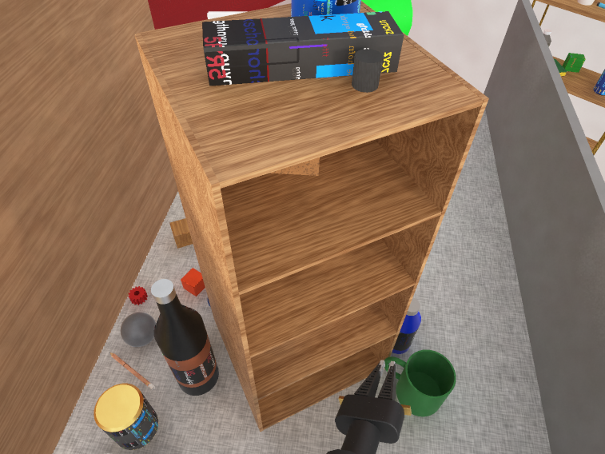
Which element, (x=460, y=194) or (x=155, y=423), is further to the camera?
(x=460, y=194)

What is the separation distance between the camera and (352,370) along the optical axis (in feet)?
2.758

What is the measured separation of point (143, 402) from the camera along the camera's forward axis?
70.1cm

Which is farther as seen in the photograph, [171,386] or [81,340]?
[81,340]

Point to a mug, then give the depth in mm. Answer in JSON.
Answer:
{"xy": [425, 379], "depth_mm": 833}

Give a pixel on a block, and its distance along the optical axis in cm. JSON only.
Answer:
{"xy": [193, 282], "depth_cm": 92.7}

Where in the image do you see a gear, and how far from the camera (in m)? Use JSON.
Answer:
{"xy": [137, 295], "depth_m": 0.925}

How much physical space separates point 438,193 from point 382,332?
0.312 metres

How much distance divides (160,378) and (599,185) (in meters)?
0.840

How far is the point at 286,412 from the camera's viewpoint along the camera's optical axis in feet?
2.589

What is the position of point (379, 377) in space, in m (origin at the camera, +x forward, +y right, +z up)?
(0.697, 0.121, -0.236)

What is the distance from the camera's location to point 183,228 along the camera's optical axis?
1.012 metres

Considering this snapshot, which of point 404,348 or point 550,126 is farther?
point 550,126

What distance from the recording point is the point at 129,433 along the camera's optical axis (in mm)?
694

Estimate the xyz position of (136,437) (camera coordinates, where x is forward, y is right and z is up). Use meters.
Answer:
(0.715, -0.266, -0.337)

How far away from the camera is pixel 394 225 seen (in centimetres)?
49.3

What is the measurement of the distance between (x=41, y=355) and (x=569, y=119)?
4.213 ft

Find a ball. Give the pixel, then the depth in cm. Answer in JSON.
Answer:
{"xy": [137, 329], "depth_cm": 83.0}

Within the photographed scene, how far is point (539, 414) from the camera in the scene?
79.8cm

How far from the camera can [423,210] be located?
1.667 ft

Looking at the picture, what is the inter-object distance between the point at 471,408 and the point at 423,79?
0.637 meters
